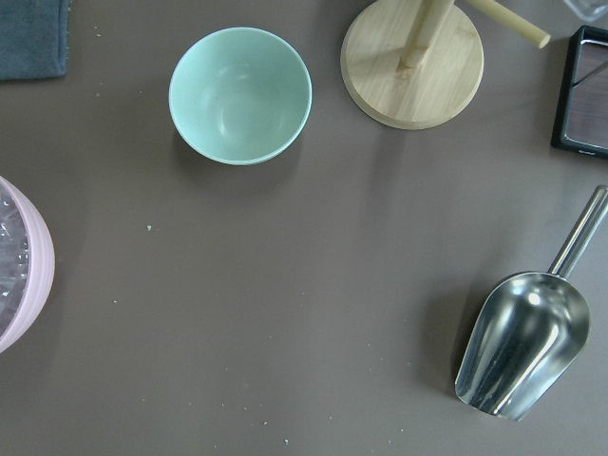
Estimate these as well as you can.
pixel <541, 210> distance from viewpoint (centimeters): 45.5
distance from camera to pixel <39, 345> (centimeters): 44.4
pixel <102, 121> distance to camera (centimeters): 47.1
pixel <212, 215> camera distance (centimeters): 45.8
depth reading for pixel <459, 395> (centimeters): 42.4
